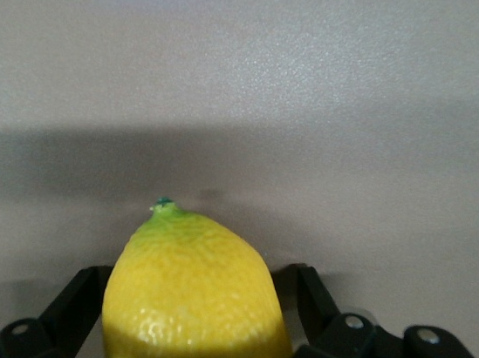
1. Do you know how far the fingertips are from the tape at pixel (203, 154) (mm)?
I can't see the tape here.
